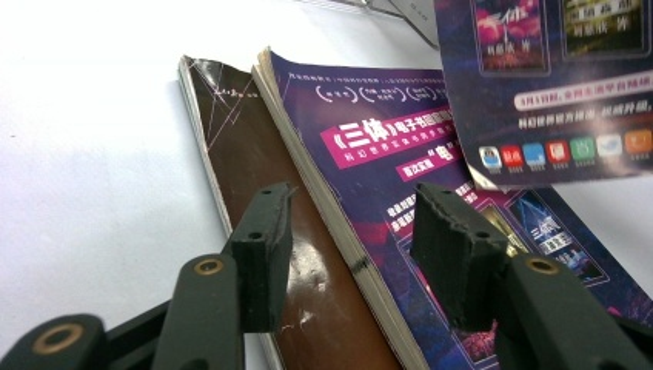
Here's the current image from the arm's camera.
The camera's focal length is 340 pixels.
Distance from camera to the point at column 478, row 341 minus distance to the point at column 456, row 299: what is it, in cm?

5.7cm

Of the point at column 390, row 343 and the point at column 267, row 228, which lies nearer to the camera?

The point at column 267, row 228

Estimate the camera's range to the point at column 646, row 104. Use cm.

18.0cm

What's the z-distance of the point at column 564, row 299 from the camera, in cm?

5.7cm

